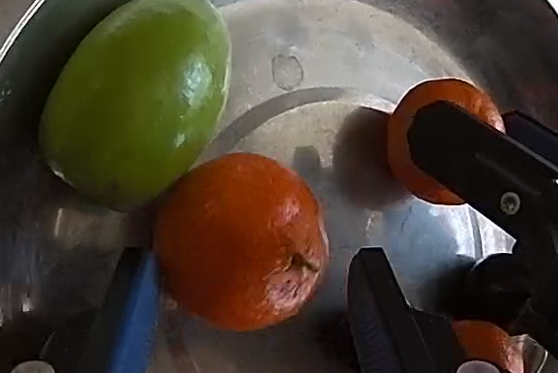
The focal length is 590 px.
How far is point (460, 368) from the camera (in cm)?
7.9
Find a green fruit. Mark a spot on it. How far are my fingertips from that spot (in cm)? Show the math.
Where the fingertips would meet: pixel (247, 268), depth ≈ 13.1 cm
Green fruit: pixel (135, 105), depth ≈ 12.0 cm
Ahead = object depth - fingertip depth = 12.0 - 13.1 = -1.1 cm
Right of the fingertips ≈ -2.3 cm
Down from the fingertips ≈ -3.6 cm
Straight-line distance = sqrt(ahead^2 + right^2 + down^2) = sqrt((-1.1)^2 + (-2.3)^2 + (-3.6)^2) = 4.4 cm
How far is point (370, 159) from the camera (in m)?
0.18
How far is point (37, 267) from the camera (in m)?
0.13
